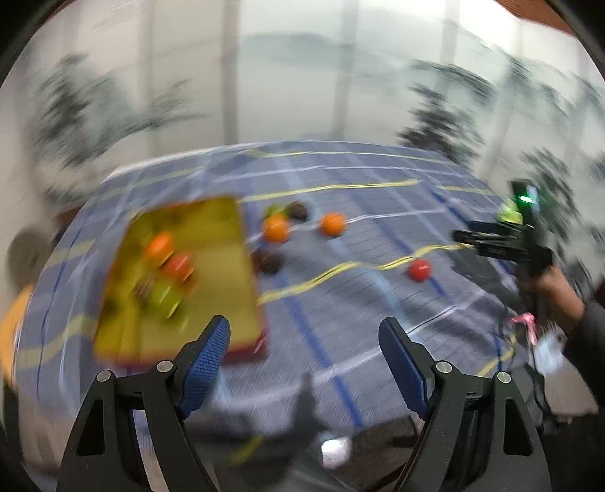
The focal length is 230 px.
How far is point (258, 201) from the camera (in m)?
0.40
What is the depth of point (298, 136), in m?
0.97
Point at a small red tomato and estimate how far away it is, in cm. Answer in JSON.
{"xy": [419, 270], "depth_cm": 27.8}
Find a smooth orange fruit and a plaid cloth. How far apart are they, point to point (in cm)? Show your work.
Smooth orange fruit: pixel (276, 228), depth ≈ 30.7 cm
Plaid cloth: pixel (402, 198), depth ≈ 45.5 cm
Gap in the image plane ≈ 26.1 cm
Depth gap = 45.5 - 30.7 = 14.8 cm
Distance = sqrt(gap in the image plane^2 + depth gap^2) = sqrt(26.1^2 + 14.8^2) = 30.0 cm
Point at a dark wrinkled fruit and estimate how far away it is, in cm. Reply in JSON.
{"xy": [297, 210], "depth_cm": 35.4}
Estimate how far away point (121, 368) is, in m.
0.15
